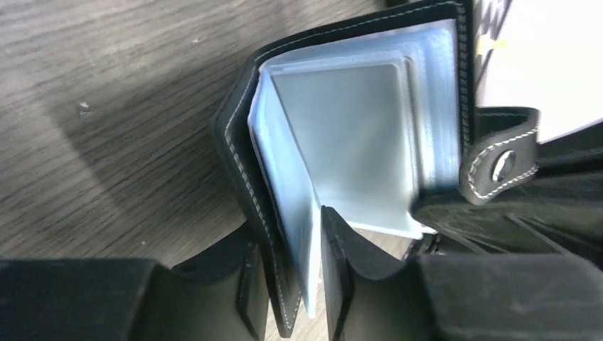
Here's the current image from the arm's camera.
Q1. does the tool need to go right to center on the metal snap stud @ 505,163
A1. Yes.

